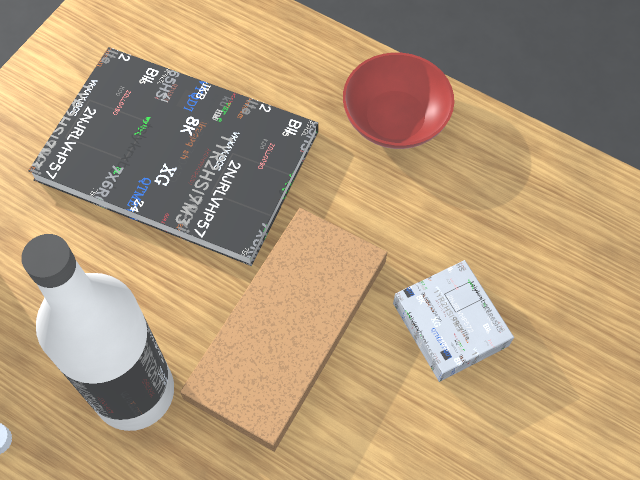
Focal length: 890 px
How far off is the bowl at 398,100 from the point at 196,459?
17.0 inches.
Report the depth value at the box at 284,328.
32.6 inches.
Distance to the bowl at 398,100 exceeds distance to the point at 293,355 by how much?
5.9 inches.
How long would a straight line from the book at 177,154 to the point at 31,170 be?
5.8 inches.
